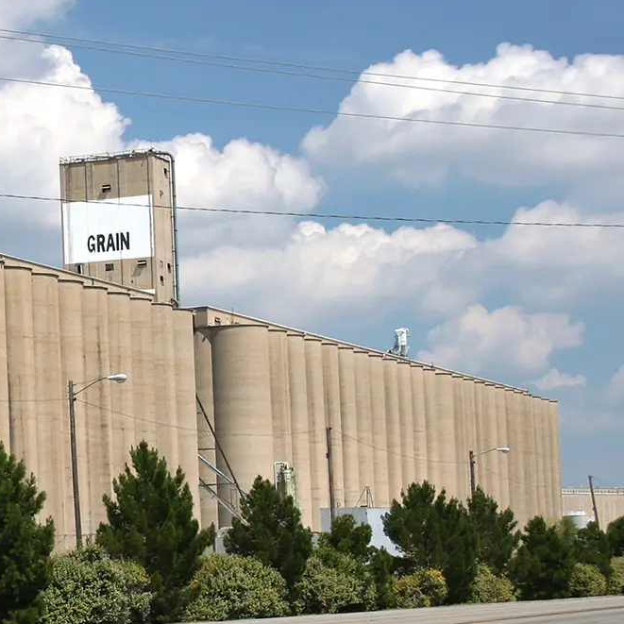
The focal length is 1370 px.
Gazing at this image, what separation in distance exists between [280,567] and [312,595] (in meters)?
1.72

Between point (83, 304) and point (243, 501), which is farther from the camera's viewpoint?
point (83, 304)

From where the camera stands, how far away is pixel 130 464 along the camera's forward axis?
7351cm

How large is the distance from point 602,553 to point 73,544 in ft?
101

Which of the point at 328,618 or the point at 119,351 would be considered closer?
the point at 328,618

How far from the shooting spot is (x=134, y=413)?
7529 cm

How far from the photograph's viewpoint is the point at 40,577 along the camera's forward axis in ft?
120

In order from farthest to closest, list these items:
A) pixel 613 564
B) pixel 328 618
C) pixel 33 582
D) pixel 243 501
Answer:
pixel 613 564 > pixel 243 501 > pixel 328 618 > pixel 33 582

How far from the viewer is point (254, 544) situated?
49743 millimetres

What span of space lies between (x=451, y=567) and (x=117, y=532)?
22.2 m

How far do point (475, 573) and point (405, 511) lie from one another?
14.3 feet

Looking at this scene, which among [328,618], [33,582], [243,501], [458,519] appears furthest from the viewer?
[458,519]

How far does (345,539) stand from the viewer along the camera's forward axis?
5485 cm

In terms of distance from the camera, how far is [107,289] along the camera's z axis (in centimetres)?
7609

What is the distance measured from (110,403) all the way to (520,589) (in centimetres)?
2362

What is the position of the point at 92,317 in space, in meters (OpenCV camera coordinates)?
(-11.81, 0.31, 73.83)

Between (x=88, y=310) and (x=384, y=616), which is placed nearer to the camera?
(x=384, y=616)

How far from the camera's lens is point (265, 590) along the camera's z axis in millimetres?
46969

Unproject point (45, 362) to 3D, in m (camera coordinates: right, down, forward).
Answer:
(-13.31, 2.55, 68.77)

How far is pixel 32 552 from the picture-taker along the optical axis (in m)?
36.3

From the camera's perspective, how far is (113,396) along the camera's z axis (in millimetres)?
73882

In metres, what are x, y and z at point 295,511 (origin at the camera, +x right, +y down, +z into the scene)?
(-0.58, 7.23, 49.66)

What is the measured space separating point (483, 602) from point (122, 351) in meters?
25.1
